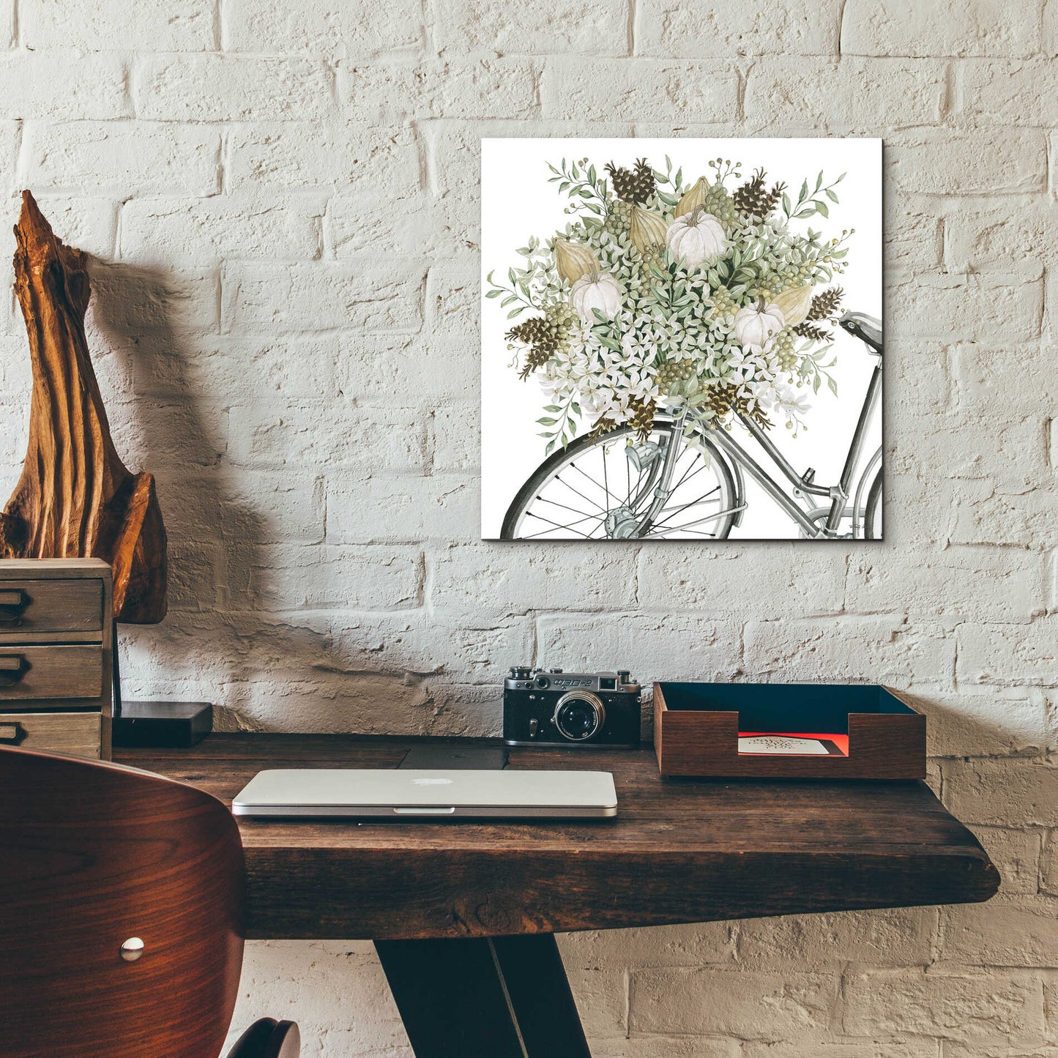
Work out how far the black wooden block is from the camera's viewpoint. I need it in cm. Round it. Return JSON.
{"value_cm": 118}
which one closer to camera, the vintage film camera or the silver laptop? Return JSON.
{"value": "silver laptop"}
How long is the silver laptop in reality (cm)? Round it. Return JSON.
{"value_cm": 34}
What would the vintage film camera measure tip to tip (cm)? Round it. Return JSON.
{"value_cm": 14}
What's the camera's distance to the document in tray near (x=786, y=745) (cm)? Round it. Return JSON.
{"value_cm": 112}
